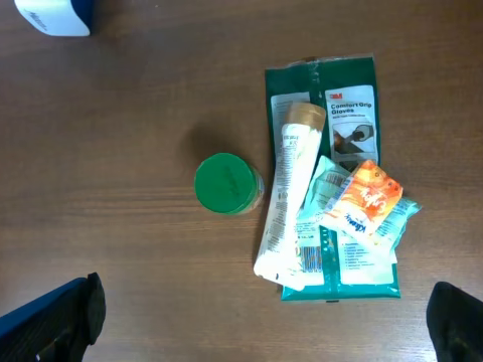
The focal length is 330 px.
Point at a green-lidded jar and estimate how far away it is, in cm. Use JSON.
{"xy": [227, 181], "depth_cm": 35.2}
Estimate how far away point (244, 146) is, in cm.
44.3
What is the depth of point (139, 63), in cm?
48.5
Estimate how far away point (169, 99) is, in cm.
47.0
